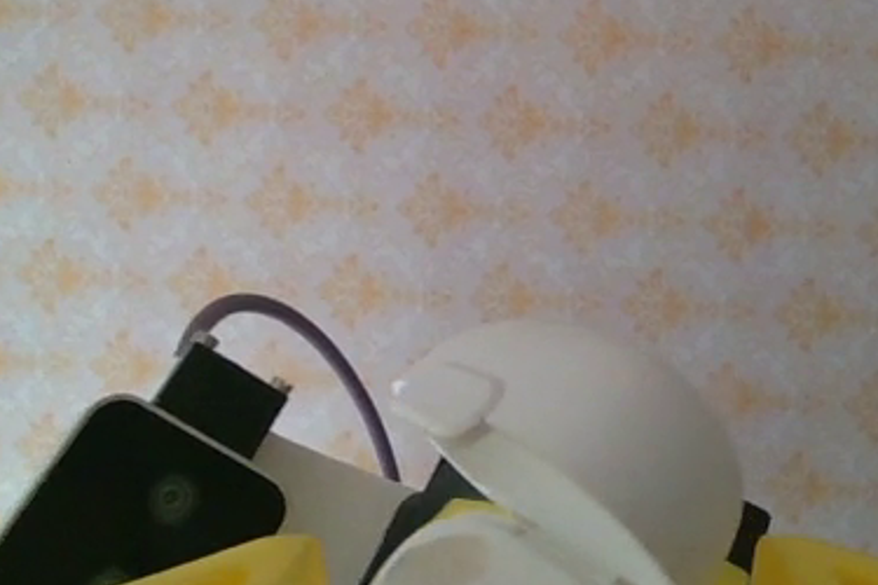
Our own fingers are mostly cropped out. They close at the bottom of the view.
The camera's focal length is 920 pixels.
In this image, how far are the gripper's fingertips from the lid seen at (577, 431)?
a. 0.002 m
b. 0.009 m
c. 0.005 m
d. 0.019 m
d.
